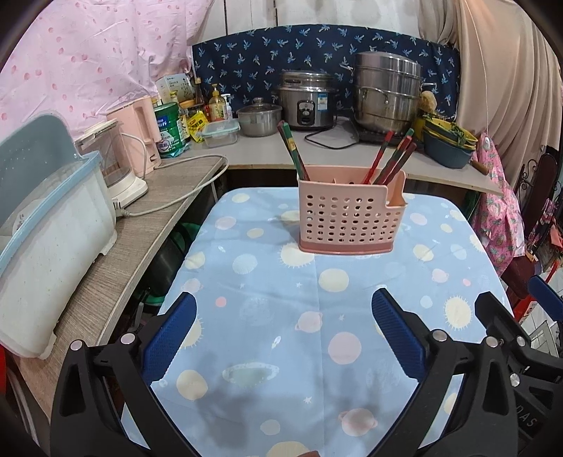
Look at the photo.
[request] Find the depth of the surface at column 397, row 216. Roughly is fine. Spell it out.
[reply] three hundred thirty-two millimetres
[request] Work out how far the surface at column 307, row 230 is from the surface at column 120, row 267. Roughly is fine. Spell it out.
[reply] three hundred forty-four millimetres
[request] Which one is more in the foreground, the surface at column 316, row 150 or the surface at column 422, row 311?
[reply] the surface at column 422, row 311
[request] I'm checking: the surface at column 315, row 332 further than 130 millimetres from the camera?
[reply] yep
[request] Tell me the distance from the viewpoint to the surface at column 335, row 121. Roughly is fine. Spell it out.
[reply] nine hundred seventy-seven millimetres
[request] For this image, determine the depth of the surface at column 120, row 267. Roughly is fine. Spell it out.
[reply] three hundred one millimetres
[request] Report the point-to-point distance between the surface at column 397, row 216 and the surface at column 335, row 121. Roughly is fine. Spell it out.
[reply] eight hundred twenty-nine millimetres
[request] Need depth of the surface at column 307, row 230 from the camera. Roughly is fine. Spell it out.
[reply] three hundred seventy-three millimetres
